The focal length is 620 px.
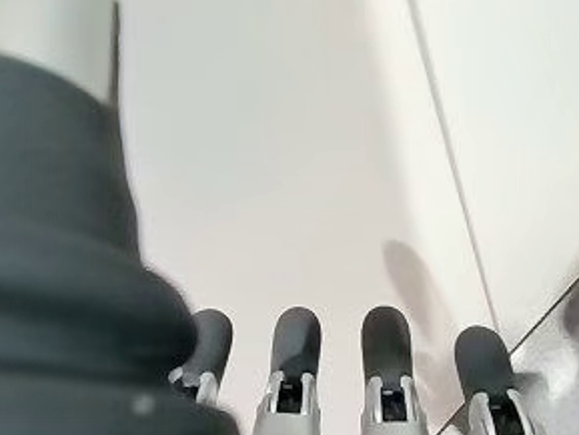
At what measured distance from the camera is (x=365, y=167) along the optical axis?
267 mm

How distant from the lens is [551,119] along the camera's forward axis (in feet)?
1.15

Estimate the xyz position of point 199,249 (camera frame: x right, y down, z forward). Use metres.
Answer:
(-0.033, 0.011, 0.230)

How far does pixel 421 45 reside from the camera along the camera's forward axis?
0.808 ft

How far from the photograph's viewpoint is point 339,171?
257 mm

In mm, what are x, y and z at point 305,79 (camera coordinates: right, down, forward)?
(6, -49, 217)

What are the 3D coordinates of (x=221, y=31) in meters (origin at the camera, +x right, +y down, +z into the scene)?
(-0.020, -0.056, 0.185)

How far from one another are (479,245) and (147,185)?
0.815 ft

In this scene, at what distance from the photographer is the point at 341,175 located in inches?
10.24

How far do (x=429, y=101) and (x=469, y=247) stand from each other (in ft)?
0.45

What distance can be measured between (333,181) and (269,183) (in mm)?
36

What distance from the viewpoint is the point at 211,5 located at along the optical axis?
0.584 ft

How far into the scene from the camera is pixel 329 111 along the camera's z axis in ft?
0.77

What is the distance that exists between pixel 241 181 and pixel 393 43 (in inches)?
3.14

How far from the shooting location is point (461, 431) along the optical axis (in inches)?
21.84

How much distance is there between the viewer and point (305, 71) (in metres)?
0.21
